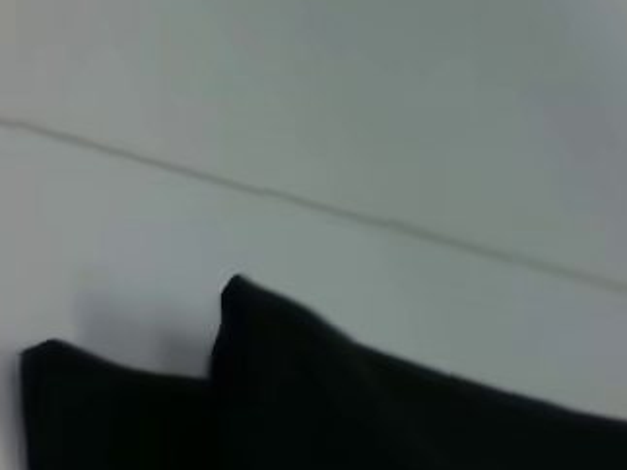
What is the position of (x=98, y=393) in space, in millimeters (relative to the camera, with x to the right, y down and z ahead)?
(-56, 41, 306)

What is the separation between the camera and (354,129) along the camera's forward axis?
19.39 inches

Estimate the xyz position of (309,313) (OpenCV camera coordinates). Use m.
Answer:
(-0.001, 0.024, 0.364)

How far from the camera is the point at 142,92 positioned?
42.4 centimetres

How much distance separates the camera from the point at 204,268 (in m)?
0.373

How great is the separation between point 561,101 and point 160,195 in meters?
0.318

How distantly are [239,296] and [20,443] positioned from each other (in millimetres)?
95

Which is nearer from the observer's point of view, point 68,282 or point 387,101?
point 68,282

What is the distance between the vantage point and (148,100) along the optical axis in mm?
422

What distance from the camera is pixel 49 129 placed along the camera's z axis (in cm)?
37.8

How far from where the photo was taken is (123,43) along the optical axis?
1.441 feet

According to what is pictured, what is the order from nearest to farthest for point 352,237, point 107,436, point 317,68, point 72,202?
point 107,436 < point 72,202 < point 352,237 < point 317,68

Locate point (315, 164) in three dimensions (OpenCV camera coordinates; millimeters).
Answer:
(1, -27, 456)

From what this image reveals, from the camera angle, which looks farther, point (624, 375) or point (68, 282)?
point (624, 375)

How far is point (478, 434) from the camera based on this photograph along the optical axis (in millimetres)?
390

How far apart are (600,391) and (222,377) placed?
0.596ft

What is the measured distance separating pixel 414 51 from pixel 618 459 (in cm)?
23.9

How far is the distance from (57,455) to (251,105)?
207mm

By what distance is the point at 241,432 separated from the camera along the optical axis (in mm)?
317

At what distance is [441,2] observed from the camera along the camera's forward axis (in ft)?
2.131

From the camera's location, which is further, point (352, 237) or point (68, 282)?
point (352, 237)

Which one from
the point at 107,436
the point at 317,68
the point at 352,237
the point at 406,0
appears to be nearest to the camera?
the point at 107,436

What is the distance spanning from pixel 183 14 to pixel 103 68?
0.072m
